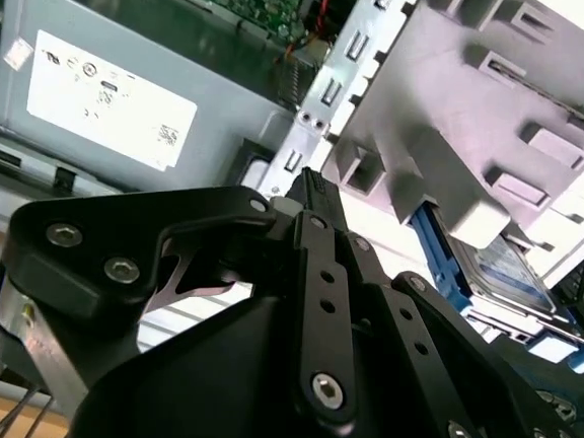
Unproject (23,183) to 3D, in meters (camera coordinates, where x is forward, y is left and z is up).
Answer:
(0.209, 0.143, 0.019)

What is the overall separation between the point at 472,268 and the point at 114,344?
27.0 centimetres

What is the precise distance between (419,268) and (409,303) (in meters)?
0.365

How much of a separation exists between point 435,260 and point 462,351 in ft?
0.705

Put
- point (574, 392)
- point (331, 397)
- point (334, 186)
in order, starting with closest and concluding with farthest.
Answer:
point (331, 397)
point (334, 186)
point (574, 392)

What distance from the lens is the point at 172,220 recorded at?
9.3cm

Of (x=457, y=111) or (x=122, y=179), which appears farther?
(x=457, y=111)

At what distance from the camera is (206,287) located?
4.21 inches

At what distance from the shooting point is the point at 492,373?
0.091m

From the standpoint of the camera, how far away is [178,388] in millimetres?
61

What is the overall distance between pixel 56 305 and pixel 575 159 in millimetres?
417

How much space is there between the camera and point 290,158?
0.198 meters

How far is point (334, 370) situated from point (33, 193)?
0.205 metres

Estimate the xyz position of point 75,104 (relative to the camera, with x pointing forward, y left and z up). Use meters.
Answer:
(0.198, 0.108, 0.057)

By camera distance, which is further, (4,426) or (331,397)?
(4,426)

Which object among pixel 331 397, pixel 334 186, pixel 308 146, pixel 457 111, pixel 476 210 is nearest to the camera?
pixel 331 397

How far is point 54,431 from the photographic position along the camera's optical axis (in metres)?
0.835

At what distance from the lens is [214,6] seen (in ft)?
0.996

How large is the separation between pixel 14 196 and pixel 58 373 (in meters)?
0.175

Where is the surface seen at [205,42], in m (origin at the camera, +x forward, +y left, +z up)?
(0.304, 0.066, 0.135)

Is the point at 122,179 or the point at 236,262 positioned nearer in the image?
the point at 236,262

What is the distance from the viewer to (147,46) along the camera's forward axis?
0.184m

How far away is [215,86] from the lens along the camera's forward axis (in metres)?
0.192
